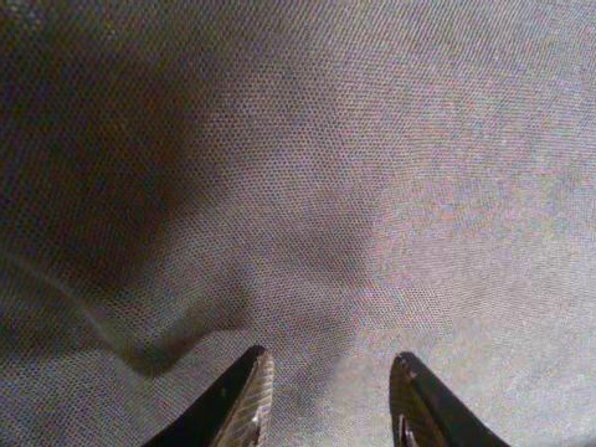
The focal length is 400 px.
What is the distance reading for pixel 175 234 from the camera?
98 mm

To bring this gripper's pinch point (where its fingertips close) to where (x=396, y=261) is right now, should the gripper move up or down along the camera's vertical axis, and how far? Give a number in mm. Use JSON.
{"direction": "up", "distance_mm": 23}

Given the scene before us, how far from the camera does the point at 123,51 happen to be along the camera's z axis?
8.3 centimetres

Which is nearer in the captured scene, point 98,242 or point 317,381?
point 98,242

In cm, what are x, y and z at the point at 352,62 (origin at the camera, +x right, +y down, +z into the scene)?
(1.3, -3.8, 9.3)

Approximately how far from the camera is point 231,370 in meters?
0.08

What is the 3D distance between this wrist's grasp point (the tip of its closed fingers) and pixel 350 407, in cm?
4.6

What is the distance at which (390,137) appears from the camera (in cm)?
10.2

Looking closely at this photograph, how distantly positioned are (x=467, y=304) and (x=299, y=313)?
56mm

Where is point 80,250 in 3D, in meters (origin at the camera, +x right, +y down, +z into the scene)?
(-0.048, 0.006, 0.095)

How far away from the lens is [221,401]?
6.7 cm

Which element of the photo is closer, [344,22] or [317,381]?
[344,22]

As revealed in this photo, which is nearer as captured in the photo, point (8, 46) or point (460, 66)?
point (8, 46)

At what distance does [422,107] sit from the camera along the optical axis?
101 mm

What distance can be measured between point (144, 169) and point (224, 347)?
5.2 centimetres

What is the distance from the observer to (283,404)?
0.12m

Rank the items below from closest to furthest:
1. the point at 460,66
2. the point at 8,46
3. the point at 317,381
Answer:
the point at 8,46 → the point at 460,66 → the point at 317,381

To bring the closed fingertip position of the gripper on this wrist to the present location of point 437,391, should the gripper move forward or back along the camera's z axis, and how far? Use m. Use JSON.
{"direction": "back", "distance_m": 0.026}

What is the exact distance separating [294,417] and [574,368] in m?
0.12

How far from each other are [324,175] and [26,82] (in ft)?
0.21

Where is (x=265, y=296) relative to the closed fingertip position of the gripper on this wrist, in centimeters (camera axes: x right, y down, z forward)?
(-1.6, -1.5, 1.5)

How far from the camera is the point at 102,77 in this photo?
0.08 m

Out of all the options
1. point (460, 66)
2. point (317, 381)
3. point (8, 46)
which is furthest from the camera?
point (317, 381)

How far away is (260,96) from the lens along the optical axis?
0.301 feet

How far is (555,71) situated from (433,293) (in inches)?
2.86

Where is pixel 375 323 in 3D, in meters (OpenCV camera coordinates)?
(0.024, 0.030, 0.121)

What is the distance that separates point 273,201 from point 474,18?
0.222 feet
